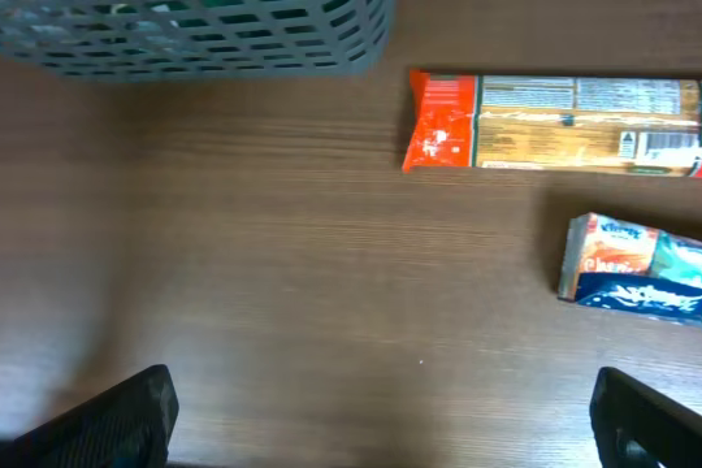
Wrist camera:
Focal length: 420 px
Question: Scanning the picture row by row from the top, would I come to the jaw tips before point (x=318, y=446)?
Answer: Yes.

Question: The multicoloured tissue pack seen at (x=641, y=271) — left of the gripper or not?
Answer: No.

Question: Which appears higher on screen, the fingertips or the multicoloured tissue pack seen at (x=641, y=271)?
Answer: The multicoloured tissue pack seen at (x=641, y=271).

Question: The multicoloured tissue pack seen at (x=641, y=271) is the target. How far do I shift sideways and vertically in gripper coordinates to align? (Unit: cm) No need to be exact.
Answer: Right 19 cm, down 8 cm.

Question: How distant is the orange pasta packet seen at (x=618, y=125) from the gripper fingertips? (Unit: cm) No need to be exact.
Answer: 34 cm.

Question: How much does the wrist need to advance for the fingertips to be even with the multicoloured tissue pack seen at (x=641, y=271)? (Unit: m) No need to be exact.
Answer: 0.20 m.

